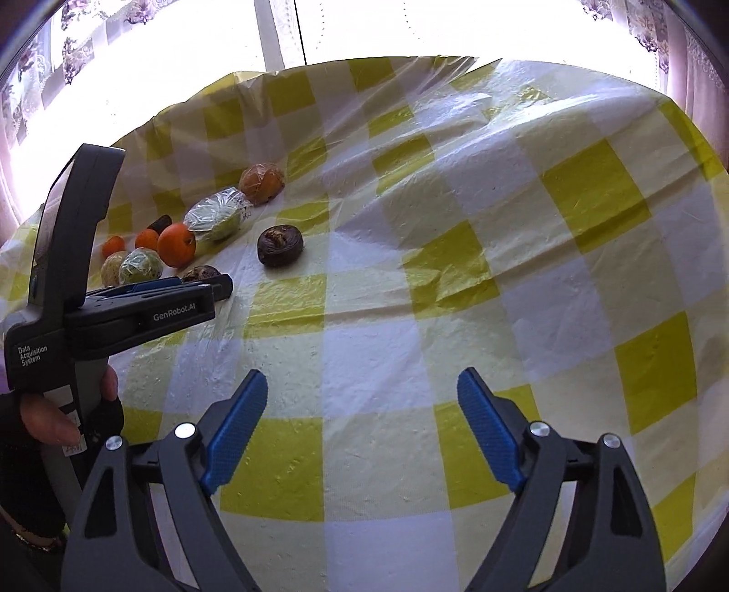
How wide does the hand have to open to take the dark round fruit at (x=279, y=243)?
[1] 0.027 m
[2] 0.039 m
2
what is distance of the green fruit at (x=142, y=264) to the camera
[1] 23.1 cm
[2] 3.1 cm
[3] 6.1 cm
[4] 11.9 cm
1
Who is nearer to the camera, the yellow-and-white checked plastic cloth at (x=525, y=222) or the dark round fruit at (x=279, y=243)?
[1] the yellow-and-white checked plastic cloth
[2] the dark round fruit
1
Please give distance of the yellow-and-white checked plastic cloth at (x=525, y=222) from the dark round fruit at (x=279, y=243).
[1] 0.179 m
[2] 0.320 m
1
